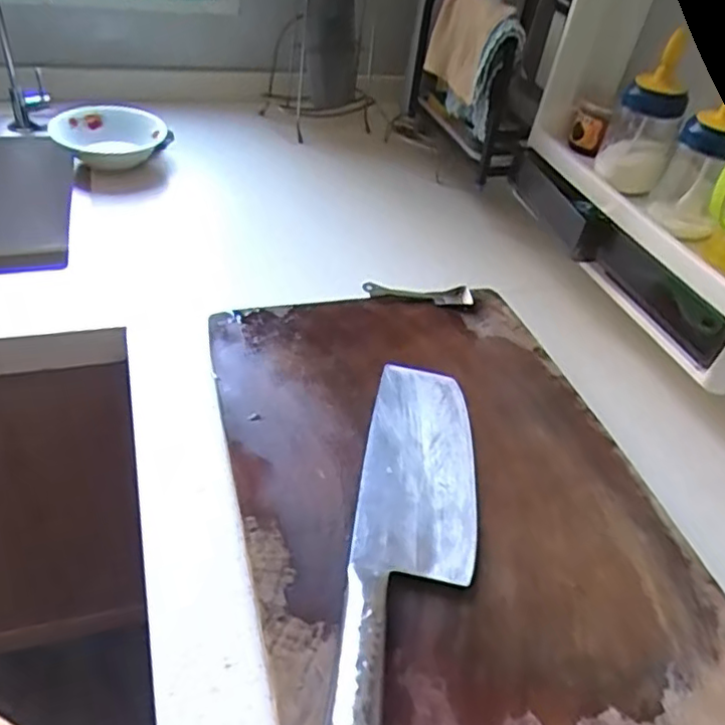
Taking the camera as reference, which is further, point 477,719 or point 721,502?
point 721,502

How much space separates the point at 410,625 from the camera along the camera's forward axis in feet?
1.300

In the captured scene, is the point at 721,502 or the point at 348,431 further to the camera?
the point at 721,502

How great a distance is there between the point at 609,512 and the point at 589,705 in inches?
5.71

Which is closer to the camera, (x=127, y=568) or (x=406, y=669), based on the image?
(x=406, y=669)

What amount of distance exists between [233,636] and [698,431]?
1.483 ft

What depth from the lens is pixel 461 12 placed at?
0.787 m

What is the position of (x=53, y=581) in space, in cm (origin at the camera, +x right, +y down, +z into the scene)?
(-44.8, 31.8, 92.3)

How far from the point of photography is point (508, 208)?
84.4cm

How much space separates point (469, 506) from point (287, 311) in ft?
0.840

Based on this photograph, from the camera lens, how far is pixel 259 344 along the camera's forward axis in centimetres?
56.8

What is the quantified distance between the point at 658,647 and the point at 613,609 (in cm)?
3.2

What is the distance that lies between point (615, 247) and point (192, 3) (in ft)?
1.951

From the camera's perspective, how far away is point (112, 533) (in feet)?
2.983

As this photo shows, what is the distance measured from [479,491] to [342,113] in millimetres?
684

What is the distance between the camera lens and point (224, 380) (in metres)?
0.523

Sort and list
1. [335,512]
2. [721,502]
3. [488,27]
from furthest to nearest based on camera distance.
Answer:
1. [488,27]
2. [721,502]
3. [335,512]

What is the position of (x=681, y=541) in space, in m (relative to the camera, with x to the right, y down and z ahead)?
(0.234, 0.131, 0.478)

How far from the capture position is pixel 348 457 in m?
0.486

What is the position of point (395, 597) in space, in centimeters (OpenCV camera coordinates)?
(2.1, 14.7, 40.4)

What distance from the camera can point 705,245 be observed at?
61.5 cm

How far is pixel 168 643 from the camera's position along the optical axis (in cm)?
40.2

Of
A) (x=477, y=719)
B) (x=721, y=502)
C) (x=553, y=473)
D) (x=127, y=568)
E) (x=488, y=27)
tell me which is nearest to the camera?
(x=477, y=719)
